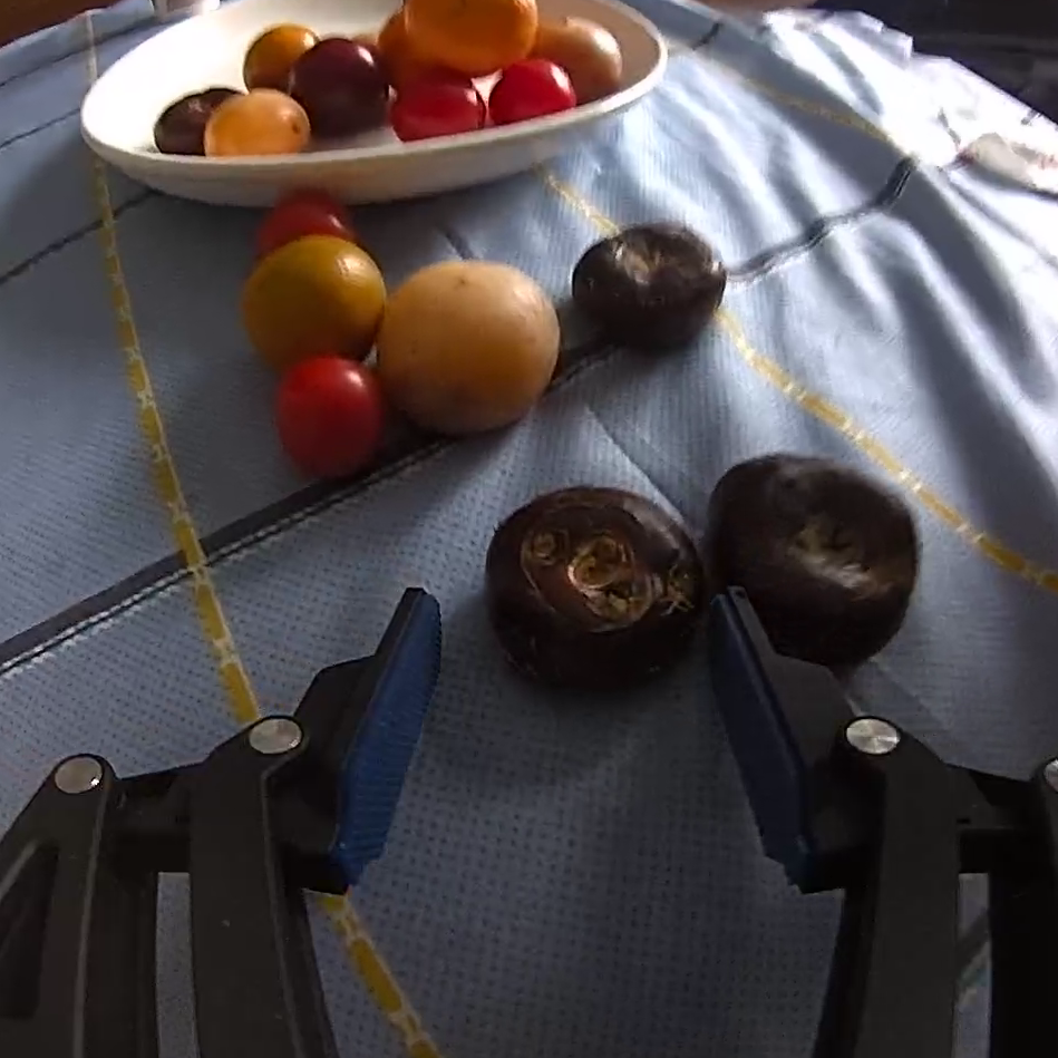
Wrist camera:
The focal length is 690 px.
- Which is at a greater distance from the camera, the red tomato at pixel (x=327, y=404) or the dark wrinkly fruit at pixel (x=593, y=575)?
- the red tomato
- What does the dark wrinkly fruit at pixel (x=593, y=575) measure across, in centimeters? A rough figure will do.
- 4 cm
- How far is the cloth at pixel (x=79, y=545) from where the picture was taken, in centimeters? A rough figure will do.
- 13 cm
